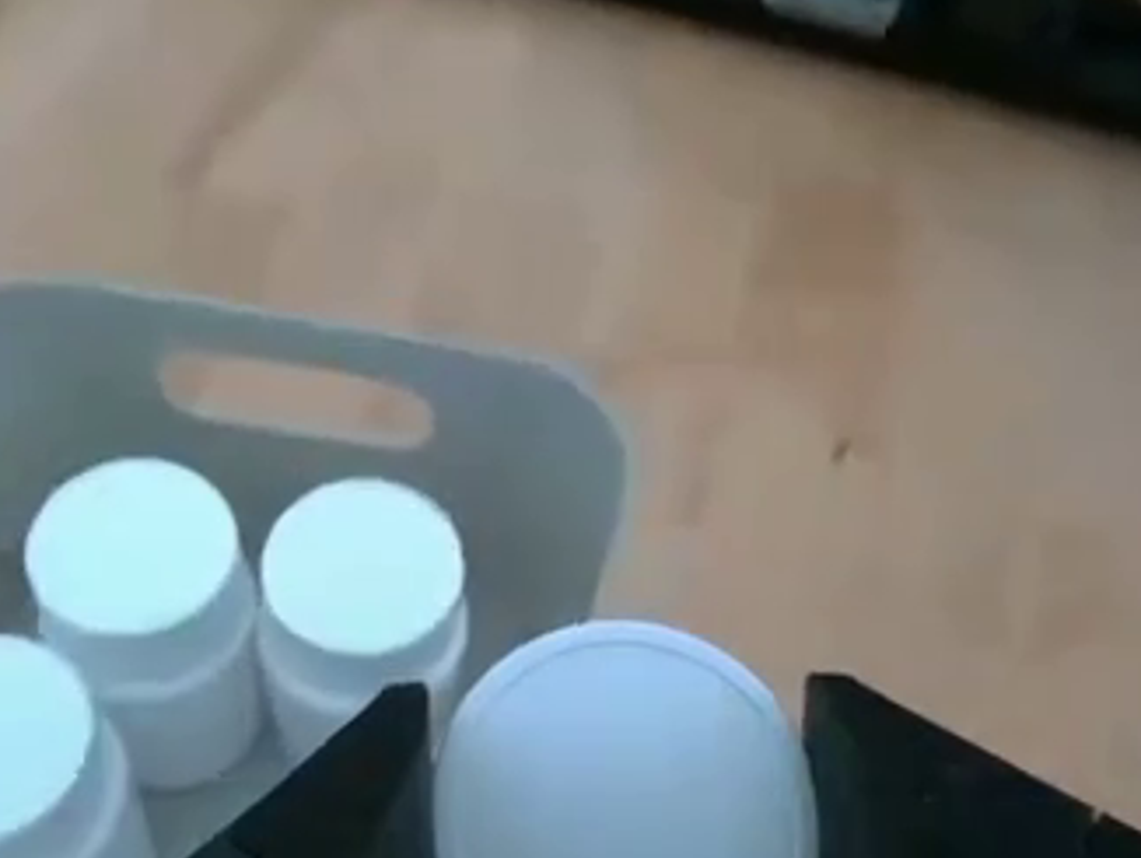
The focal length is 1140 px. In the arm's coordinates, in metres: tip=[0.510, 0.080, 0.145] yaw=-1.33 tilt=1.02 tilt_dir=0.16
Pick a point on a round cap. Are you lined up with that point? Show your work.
Round cap: pixel (621, 789)
Where the gripper would land if lowered straight down: (607, 717)
Error right in the image ≈ -0.001 m
Error up in the image ≈ -0.011 m
Image right, in the arm's axes = (cos(yaw), sin(yaw)) = (cos(-1.33), sin(-1.33)) = (0.238, -0.971)
Image up, in the arm's axes = (-sin(yaw), cos(yaw)) = (0.971, 0.238)
Move = error right × image right + error up × image up = -0.001 × (0.238, -0.971) + (-0.011) × (0.971, 0.238) = (-0.011, -0.002) m
Target = tip + move = (0.510, 0.080) + (-0.011, -0.002) = (0.499, 0.078) m
Distance to move = √((-0.011)² + (-0.002)²) = 0.011 m
Lined up (within 0.02 m)? 0.011 < 0.02, so yes
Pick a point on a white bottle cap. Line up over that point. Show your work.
White bottle cap: pixel (138, 579)
Where the gripper would land if lowered straight down: (607, 717)
Error right in the image ≈ -0.065 m
Error up in the image ≈ 0.060 m
Image right, in the arm's axes = (cos(yaw), sin(yaw)) = (cos(-1.33), sin(-1.33)) = (0.238, -0.971)
Image up, in the arm's axes = (-sin(yaw), cos(yaw)) = (0.971, 0.238)
Move = error right × image right + error up × image up = -0.065 × (0.238, -0.971) + 0.060 × (0.971, 0.238) = (0.043, 0.077) m
Target = tip + move = (0.510, 0.080) + (0.043, 0.077) = (0.553, 0.157) m
Distance to move = √(0.043² + 0.077²) = 0.088 m
Lined up before the move (within 0.02 m)? 0.088 ≥ 0.02, so no
